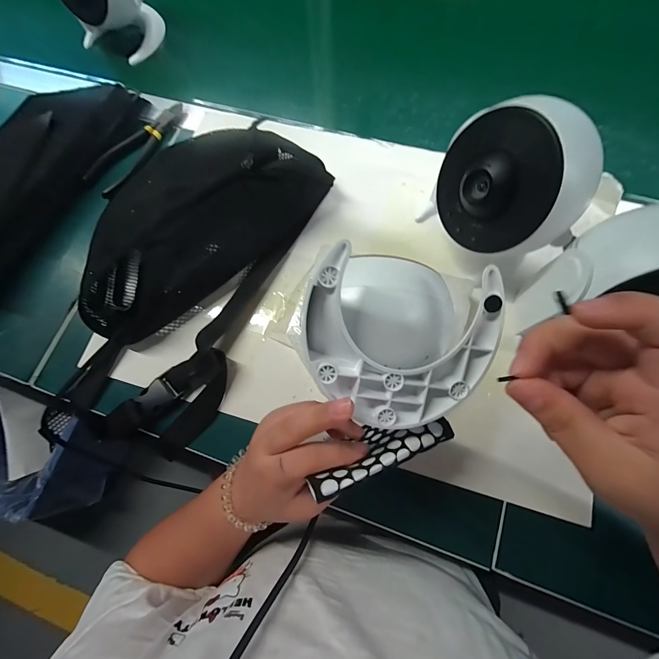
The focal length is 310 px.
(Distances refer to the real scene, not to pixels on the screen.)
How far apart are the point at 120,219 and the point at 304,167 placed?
7.66 inches

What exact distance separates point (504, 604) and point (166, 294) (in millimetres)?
571

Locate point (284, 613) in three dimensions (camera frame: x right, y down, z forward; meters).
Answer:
(-0.031, 0.196, 0.215)

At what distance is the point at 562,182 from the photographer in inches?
8.24

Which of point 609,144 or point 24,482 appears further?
point 24,482

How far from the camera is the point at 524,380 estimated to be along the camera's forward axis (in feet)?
0.488

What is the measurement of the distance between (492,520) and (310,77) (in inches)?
37.70

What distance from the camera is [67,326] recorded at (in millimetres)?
335

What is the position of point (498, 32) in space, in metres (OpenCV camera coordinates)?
(0.409, -0.719, 0.753)

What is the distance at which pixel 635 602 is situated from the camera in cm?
23.1

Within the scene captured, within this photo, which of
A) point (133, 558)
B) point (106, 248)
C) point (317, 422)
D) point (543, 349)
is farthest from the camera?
point (106, 248)

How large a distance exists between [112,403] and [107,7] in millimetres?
486

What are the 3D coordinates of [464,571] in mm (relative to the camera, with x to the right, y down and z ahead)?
(152, 273, 351)

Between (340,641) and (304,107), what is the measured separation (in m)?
1.019

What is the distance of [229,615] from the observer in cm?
21.4

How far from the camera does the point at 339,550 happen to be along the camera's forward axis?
275mm

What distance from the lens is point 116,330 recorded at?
1.020 feet

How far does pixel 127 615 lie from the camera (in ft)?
0.740

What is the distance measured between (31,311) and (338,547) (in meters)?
0.402

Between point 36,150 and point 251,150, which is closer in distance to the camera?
point 251,150

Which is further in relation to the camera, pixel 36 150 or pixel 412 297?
pixel 36 150

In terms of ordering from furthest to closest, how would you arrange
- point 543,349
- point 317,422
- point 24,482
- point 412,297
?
1. point 24,482
2. point 412,297
3. point 317,422
4. point 543,349

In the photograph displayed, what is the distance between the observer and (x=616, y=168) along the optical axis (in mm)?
360
